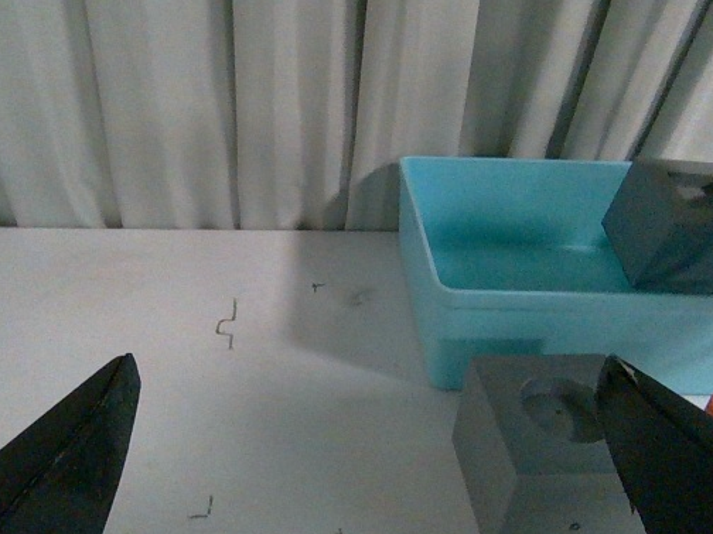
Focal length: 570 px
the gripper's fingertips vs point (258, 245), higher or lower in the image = lower
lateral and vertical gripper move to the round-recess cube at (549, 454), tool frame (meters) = 0.120 right / 0.175 down
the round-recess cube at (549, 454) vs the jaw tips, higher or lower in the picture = lower
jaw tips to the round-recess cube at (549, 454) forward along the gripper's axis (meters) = 0.123
